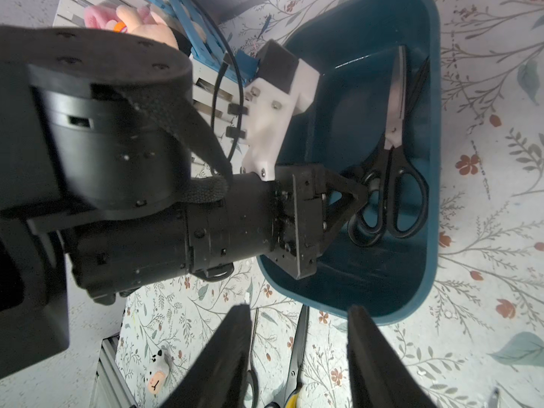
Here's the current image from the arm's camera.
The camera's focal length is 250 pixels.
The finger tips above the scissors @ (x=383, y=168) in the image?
no

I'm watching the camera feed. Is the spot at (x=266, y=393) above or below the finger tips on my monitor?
below

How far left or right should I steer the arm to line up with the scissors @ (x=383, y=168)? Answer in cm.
right by 8.1 centimeters

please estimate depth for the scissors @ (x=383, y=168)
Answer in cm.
23.9 centimeters

